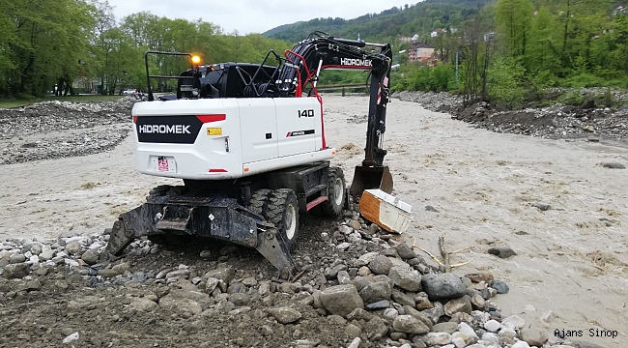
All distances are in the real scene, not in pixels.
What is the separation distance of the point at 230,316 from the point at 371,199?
3.65 metres

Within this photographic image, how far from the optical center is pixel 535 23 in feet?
104

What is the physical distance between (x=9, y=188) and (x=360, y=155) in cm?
979

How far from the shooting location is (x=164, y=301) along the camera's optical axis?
4.71 metres

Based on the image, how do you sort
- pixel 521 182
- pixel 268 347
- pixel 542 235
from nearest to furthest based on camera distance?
pixel 268 347, pixel 542 235, pixel 521 182

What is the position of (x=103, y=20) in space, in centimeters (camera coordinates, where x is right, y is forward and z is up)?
(-2246, 5316, 1637)

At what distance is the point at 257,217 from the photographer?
5480mm

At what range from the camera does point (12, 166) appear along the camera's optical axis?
15016mm

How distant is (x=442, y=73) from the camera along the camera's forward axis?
4906 centimetres

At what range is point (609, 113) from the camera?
18.4 metres

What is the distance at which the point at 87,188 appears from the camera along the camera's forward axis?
1184cm

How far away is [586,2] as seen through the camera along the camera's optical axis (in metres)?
29.1

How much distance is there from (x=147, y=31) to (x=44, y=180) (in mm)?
51426

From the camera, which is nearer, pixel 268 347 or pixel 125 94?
pixel 268 347

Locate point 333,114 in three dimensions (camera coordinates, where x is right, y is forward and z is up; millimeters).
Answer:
(1411, 35438, 4234)

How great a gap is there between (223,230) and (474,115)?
21.1 meters

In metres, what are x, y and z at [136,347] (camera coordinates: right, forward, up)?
(-1.36, 3.80, -1.33)

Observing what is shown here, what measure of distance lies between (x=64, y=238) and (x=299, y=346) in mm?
4823

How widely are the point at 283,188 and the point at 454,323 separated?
2546mm

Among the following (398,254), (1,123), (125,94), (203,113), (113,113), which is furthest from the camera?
(125,94)

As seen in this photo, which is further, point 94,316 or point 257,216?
point 257,216

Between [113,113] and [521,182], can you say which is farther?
[113,113]

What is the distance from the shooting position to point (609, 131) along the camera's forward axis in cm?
1667
